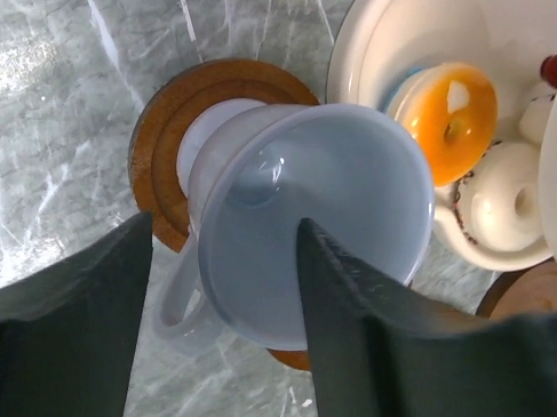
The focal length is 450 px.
- Would you need to subtract from the orange doughnut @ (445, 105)'s x-coordinate to reach the centre's x?
= yes
- If the gripper moves left in the camera's view, relative to the orange doughnut is it heading toward it or away from it?
= away from it
